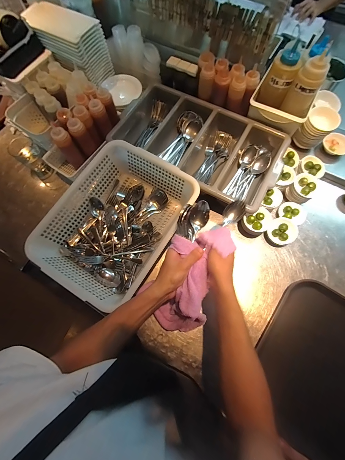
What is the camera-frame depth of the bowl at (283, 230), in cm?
60.1
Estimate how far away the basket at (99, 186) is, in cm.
57.3
